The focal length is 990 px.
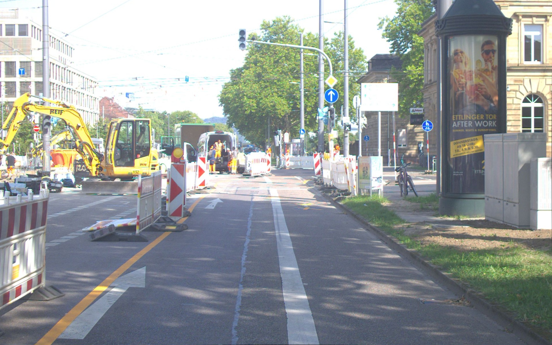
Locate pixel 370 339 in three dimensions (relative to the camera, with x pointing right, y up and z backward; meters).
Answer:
(0.82, -1.43, -8.33)

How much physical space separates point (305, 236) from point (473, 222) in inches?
133

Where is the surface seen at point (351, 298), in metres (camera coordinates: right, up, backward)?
(0.84, -1.40, -10.74)

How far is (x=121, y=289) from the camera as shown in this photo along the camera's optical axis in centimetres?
1079

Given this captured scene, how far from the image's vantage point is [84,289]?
1061cm

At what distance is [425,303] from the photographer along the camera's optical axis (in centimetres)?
1059

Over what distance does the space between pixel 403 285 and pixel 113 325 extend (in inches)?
169

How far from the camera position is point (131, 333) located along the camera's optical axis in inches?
330

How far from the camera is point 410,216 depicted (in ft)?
72.7

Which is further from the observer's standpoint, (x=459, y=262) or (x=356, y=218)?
(x=356, y=218)

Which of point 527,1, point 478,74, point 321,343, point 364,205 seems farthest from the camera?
point 527,1

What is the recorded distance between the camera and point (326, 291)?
36.6 ft

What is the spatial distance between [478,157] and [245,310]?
1245 cm

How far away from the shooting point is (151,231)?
18221 mm

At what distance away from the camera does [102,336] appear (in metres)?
8.31

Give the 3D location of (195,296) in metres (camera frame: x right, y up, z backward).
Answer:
(-0.86, -1.37, -10.70)

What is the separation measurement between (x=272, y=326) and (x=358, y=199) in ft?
59.0

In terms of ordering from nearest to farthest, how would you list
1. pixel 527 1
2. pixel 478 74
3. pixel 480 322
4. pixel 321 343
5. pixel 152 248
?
1. pixel 321 343
2. pixel 480 322
3. pixel 152 248
4. pixel 478 74
5. pixel 527 1

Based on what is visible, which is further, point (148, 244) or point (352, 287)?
point (148, 244)

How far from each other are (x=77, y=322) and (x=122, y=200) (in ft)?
63.8

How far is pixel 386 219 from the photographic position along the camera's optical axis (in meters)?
20.2

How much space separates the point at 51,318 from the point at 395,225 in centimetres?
1082

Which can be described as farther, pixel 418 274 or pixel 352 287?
pixel 418 274
